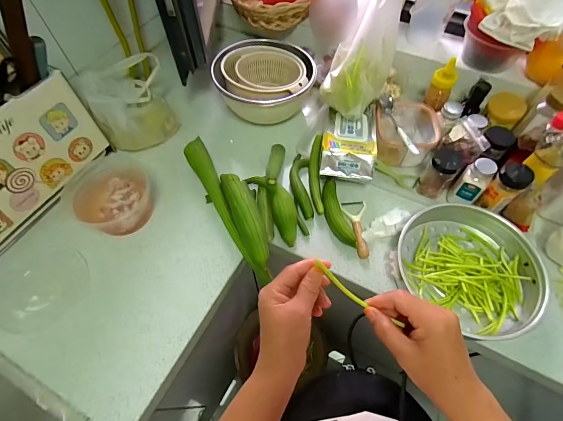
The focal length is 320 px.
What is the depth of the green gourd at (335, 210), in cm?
69.2
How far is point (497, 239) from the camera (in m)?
0.579
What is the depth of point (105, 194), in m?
0.674
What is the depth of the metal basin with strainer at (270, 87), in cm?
83.1
